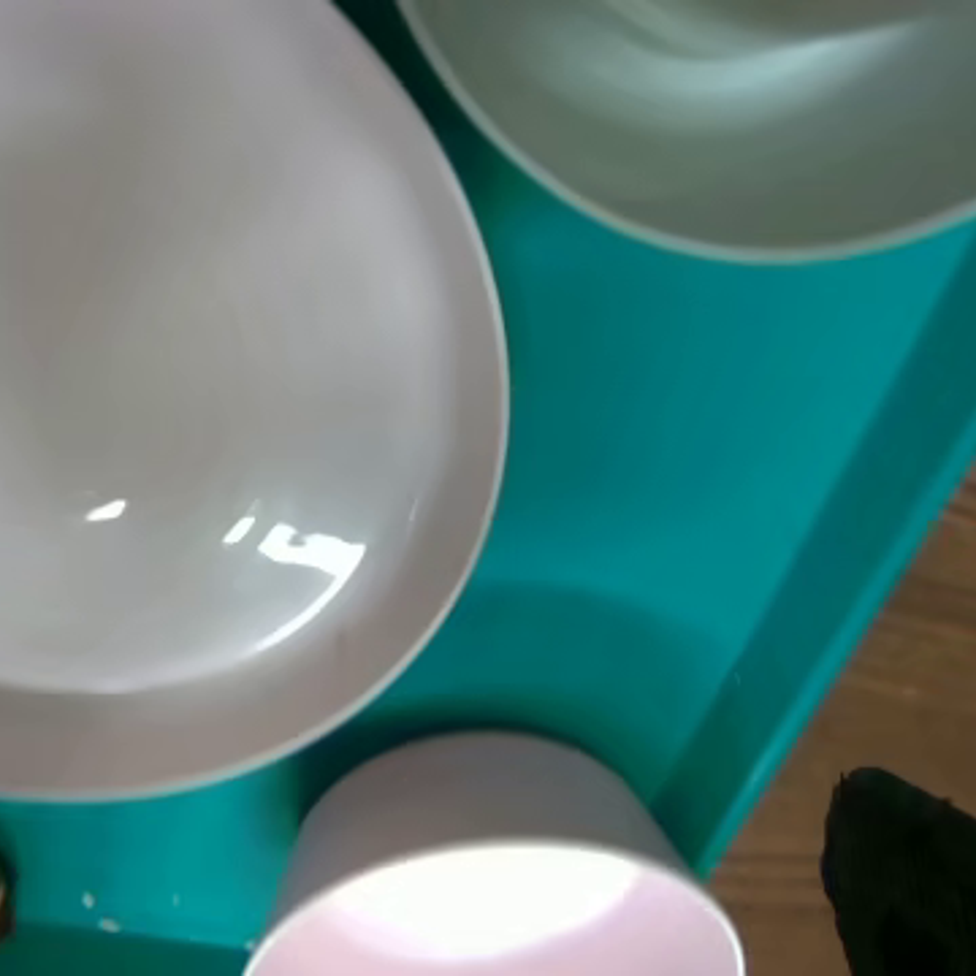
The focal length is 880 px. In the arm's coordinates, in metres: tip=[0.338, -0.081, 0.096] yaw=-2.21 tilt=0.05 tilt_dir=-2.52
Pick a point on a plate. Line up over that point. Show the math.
Plate: at (23, 383)
Spot straight below the gripper: (382, 436)
Error right in the picture ≈ -0.072 m
Error up in the picture ≈ 0.013 m
Picture right, in the arm's axes = (cos(yaw), sin(yaw)) = (cos(-2.21), sin(-2.21)) = (-0.597, -0.803)
Picture up, in the arm's axes = (-sin(yaw), cos(yaw)) = (0.803, -0.597)
Move = error right × picture right + error up × picture up = -0.072 × (-0.597, -0.803) + 0.013 × (0.803, -0.597) = (0.053, 0.050) m
Target = tip + move = (0.338, -0.081) + (0.053, 0.050) = (0.391, -0.031) m
Distance to move = √(0.053² + 0.050²) = 0.073 m
Already lined up (within 0.02 m)? 0.073 ≥ 0.02, so no
